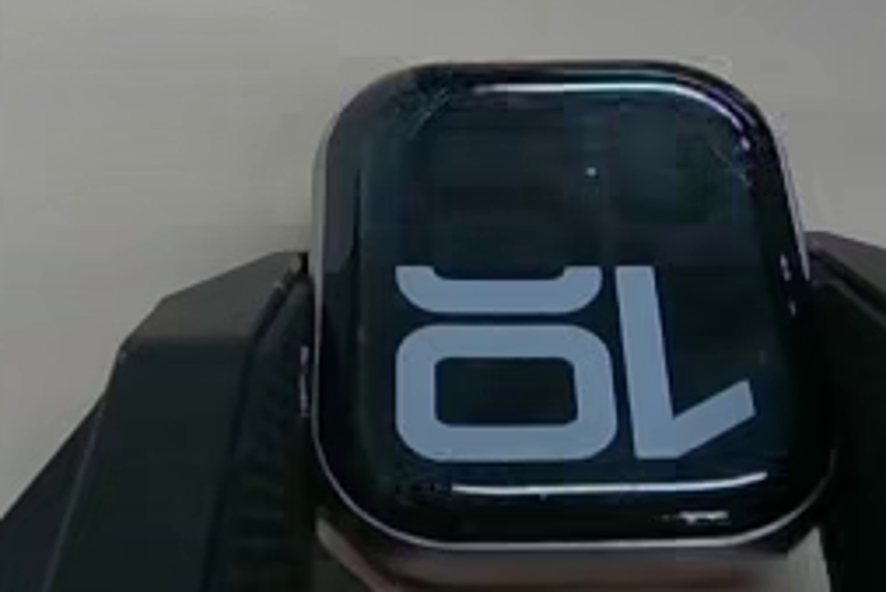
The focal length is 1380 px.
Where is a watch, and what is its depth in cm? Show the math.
Location: (565, 411)
Endpoints: (323, 535), (800, 535)
Size in pixels = 800 − 323 = 477 px
Actual size ≈ 3.0 cm
Depth = focal length × actual size / size in pixels = 1380 × 3.0 / 477 = 8.7 cm
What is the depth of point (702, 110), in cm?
10.2
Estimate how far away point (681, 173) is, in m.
0.098
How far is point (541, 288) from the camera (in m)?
0.092
